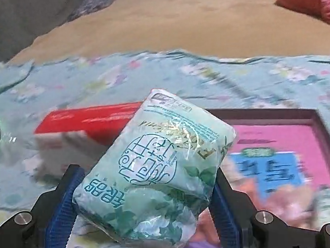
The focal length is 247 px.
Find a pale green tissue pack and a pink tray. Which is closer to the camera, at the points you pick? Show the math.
Pale green tissue pack: pixel (155, 175), depth ≈ 9.3 cm
Pink tray: pixel (290, 135), depth ≈ 32.7 cm
Comparison: 9.3 < 32.7
Closer to the camera: pale green tissue pack
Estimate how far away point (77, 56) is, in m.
0.751
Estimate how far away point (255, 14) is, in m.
0.908
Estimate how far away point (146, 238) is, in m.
0.086
